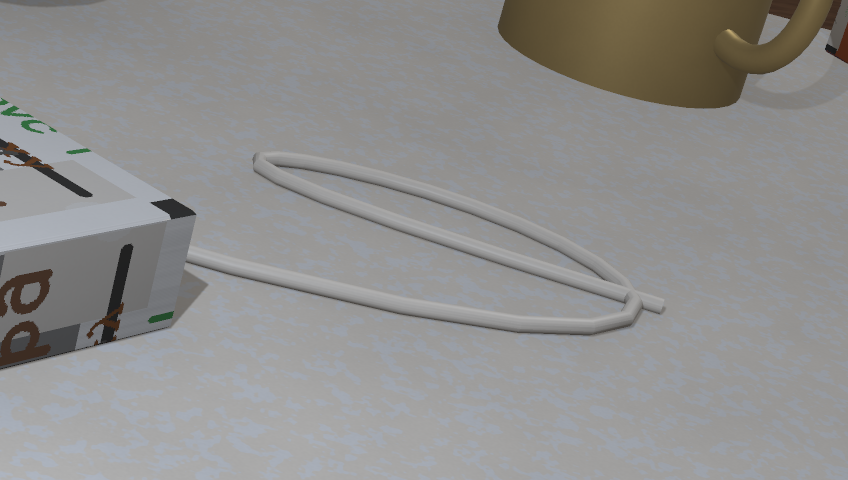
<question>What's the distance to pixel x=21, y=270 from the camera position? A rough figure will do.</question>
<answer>39cm.</answer>
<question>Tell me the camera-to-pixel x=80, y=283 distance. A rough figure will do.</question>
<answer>40cm.</answer>
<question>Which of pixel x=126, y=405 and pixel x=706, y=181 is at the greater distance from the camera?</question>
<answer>Pixel x=706, y=181.</answer>
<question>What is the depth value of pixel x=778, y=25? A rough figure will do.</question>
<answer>85cm.</answer>
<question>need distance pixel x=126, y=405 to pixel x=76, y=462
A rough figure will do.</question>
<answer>3cm.</answer>
